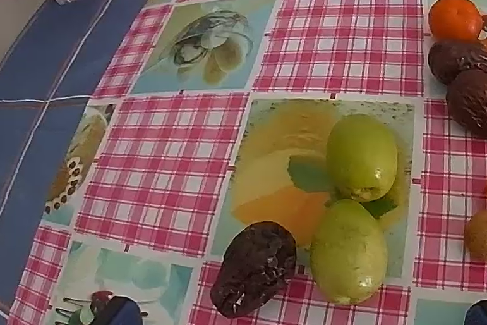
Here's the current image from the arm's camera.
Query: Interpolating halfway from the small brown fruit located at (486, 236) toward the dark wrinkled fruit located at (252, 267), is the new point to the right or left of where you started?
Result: left
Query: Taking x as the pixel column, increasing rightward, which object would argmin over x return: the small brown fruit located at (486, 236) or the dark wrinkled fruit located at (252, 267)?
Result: the dark wrinkled fruit
